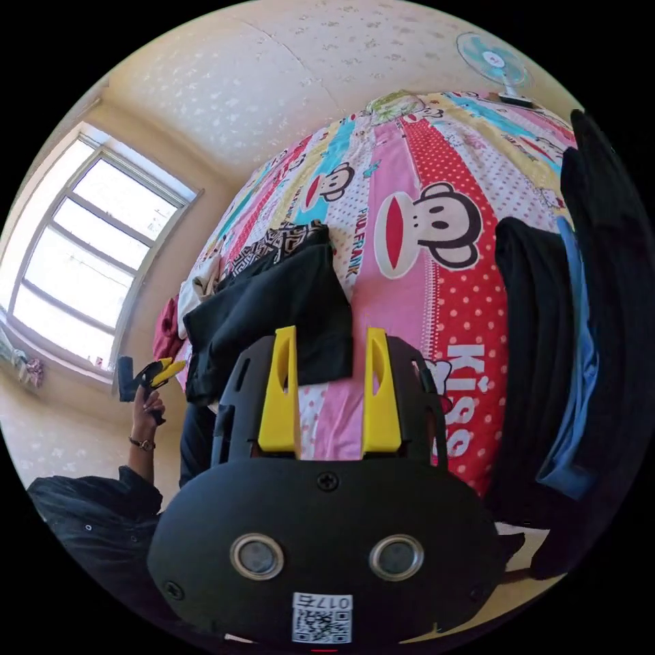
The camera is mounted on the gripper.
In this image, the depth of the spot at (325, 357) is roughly 23.6 centimetres.
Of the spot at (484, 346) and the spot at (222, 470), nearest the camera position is the spot at (222, 470).
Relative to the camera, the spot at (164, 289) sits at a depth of 114.4 centimetres.
